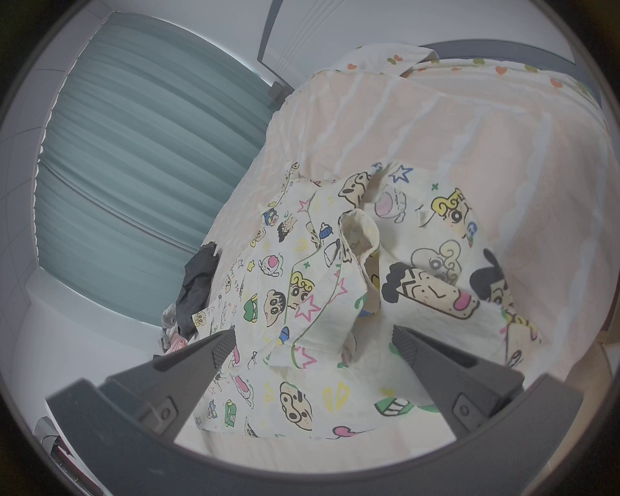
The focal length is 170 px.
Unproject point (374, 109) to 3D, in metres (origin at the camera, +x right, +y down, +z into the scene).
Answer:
(0.102, -0.218, 0.206)

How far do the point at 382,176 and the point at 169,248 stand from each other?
6.599 ft

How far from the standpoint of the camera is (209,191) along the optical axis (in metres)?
1.36

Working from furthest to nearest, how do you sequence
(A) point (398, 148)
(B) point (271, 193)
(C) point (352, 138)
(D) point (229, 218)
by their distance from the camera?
(D) point (229, 218), (B) point (271, 193), (C) point (352, 138), (A) point (398, 148)

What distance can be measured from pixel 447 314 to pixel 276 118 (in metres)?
0.74

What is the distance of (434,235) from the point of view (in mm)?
114

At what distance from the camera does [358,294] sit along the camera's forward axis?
0.360 ft

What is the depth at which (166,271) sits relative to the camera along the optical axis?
1.53m

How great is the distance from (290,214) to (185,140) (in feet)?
4.95

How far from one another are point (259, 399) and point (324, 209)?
0.24 metres

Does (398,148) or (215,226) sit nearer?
(398,148)

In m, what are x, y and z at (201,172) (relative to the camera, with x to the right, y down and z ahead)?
(-0.957, -0.666, 1.239)

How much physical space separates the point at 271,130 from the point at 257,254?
1.785 feet

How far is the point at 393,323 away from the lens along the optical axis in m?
0.10

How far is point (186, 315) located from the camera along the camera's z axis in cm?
43.5

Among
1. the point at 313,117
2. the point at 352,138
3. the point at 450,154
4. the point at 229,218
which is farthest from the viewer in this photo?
the point at 229,218

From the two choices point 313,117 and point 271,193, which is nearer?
point 313,117

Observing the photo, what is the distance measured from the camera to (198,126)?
1025 millimetres

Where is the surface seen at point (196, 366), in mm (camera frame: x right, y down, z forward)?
(-48, 50, 53)

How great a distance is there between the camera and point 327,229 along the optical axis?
18.3 cm

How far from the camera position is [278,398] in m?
0.13

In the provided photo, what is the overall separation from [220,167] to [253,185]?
3.050ft
